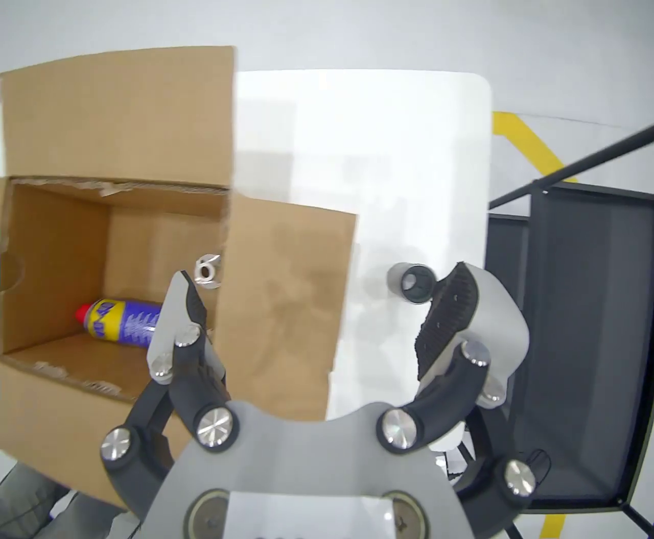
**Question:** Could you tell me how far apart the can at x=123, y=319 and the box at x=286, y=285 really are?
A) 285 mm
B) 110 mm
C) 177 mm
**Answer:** A

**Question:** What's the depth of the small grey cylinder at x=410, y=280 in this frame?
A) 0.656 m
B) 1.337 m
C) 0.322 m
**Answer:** C

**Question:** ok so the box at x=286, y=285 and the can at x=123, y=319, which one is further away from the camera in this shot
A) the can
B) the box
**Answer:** A

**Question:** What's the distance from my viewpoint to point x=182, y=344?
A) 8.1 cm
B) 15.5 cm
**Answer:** A

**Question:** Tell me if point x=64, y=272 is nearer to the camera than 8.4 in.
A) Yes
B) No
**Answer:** B

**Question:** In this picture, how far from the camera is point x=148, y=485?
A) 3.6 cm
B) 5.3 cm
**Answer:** B

